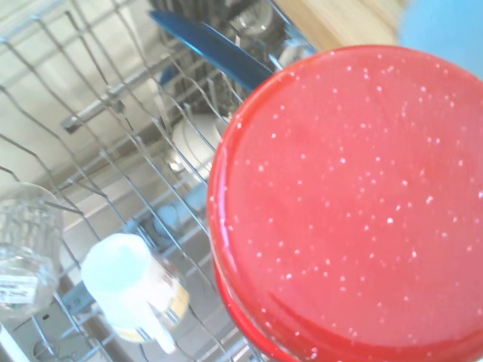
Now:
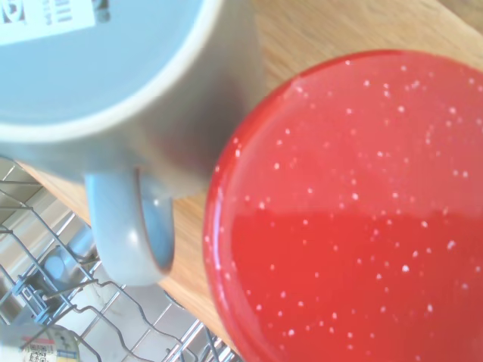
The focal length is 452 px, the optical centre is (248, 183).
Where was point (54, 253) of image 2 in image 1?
[169, 203]
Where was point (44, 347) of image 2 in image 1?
[171, 273]
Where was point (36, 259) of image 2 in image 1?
[148, 206]
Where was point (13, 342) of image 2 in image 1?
[156, 257]
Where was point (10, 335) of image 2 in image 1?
[154, 251]
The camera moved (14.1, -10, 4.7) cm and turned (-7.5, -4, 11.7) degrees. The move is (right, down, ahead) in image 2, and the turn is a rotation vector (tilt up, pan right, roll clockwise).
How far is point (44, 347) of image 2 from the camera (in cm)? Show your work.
Same point in image 1: (171, 273)
Lens distortion: small
Corrected for the turn = (171, 273) rotated by (7.5, 4, -11.7) degrees = (217, 223)
Parallax in x = 217 - 44 = 173 px
Pixels from centre = 217 - 248 = -31 px
Depth = (focal length · move right - pixels from centre · move ahead) / parallax = (452 · 14.1 - (-31) · 4.7) / 173 = (6373.2 - (-145.7)) / 173 = 6518.9 / 173 = 37.7 cm
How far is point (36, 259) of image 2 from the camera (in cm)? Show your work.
Same point in image 1: (148, 206)
Lens distortion: small
Corrected for the turn = (148, 206) rotated by (7.5, 4, -11.7) degrees = (181, 164)
Parallax in x = 181 - 36 = 145 px
Pixels from centre = 181 - 248 = -67 px
Depth = (focal length · move right - pixels from centre · move ahead) / parallax = (452 · 14.1 - (-67) · 4.7) / 145 = (6373.2 - (-314.9)) / 145 = 6688.1 / 145 = 46.1 cm
